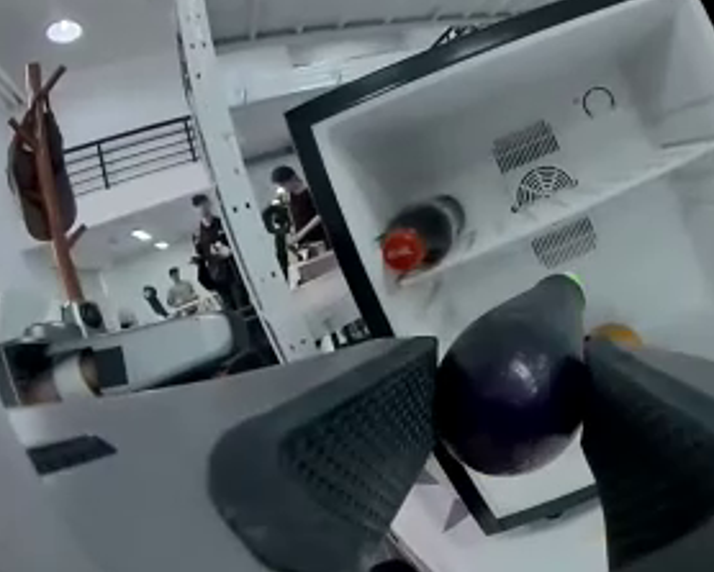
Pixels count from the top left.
How much more depth does the surface at column 430, row 193 have than the surface at column 689, row 152? Measure in centimetres.
Answer:
24.3 centimeters
Tell me which of the surface at column 669, row 134 and the eggplant at column 517, row 380 sits nearer to the lens.
Answer:
the eggplant at column 517, row 380
Hey, which is nearer the camera, the surface at column 217, row 373 or the surface at column 694, row 396?
Answer:
the surface at column 694, row 396
For this image, is the surface at column 620, row 329 less than 80 centimeters away from the camera? Return a boolean.
Answer:
true
What depth does the camera see the surface at column 630, row 198 at? Measure in centimetres.
Answer:
42.8 centimeters
